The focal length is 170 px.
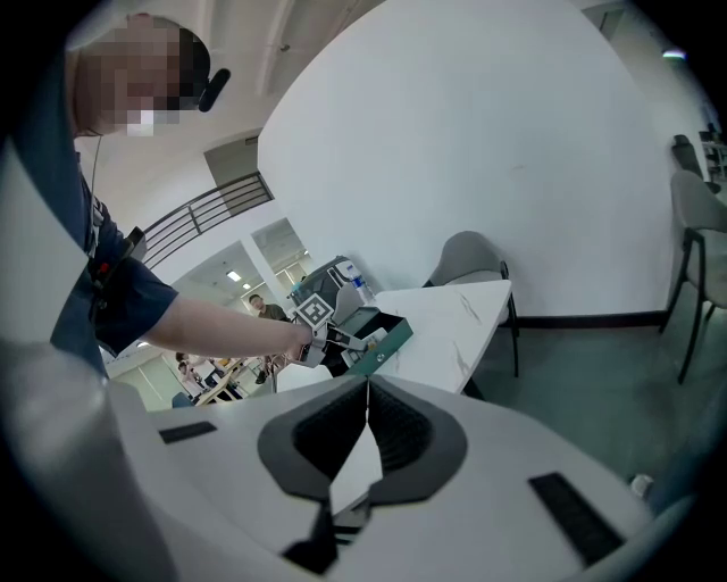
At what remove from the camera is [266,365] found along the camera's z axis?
6.728 feet

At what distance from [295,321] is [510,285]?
1.823 feet

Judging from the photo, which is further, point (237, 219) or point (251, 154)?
point (251, 154)

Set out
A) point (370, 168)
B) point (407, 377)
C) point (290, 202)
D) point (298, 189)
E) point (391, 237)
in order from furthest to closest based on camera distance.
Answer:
point (290, 202), point (298, 189), point (391, 237), point (370, 168), point (407, 377)

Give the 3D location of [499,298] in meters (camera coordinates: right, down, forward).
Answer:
(0.331, 0.019, 0.368)

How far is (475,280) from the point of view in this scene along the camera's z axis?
0.972 m

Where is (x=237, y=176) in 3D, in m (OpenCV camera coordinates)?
(-2.860, -2.534, 2.862)

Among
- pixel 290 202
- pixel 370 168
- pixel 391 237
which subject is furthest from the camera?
pixel 290 202

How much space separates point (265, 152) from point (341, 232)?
6.980 ft

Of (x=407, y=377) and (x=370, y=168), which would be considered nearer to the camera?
(x=407, y=377)

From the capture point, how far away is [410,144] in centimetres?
87.4

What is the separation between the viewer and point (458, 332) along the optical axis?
36.5 centimetres

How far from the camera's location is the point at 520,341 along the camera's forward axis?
3.063 ft

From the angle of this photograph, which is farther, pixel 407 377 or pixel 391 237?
pixel 391 237

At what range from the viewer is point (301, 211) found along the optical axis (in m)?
2.407

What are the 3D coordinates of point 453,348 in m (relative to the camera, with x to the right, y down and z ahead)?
(0.185, 0.123, 0.333)

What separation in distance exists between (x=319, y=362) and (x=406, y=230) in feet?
4.028

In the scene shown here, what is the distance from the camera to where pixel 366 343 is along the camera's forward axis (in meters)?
0.433

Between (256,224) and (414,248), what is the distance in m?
2.864

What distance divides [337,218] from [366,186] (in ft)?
2.122

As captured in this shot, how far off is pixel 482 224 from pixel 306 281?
1.574m

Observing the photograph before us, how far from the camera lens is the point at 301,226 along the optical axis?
2.689 m

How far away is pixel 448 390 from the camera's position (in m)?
0.255
